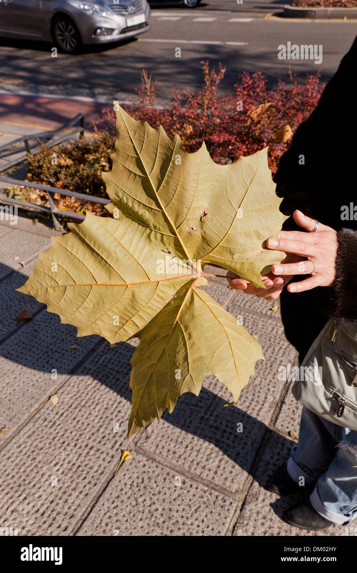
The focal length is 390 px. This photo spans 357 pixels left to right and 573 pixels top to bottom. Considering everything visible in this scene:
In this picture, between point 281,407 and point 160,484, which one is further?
point 281,407

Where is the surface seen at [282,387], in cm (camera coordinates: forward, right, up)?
(293, 78, -76)

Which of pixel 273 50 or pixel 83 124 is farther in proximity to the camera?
pixel 273 50

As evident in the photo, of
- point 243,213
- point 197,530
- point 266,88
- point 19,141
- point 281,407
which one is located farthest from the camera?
point 266,88

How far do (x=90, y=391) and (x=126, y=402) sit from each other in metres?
0.29

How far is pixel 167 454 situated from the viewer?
2.53m

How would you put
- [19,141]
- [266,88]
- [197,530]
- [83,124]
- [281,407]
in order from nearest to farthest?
1. [197,530]
2. [281,407]
3. [19,141]
4. [83,124]
5. [266,88]

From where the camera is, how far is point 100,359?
315cm

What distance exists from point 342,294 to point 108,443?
191 cm

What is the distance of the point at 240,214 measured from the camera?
903 millimetres

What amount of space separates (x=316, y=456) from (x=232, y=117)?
3730mm

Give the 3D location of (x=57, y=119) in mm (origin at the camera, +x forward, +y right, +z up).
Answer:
(7629, -2350, 3250)

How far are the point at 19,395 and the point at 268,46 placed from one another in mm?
11858

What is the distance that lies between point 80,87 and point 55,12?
2.81m

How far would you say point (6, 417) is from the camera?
272 centimetres

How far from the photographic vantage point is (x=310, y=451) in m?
2.12

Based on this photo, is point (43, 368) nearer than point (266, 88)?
Yes

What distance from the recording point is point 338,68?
165 cm

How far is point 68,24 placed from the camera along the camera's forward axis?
10.3 m

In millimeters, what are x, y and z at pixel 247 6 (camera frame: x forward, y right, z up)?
(17281, 3031, 12368)

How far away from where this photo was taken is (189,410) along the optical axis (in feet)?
9.14

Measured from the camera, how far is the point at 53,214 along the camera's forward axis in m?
4.48

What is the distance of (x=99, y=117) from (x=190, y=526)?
283 inches
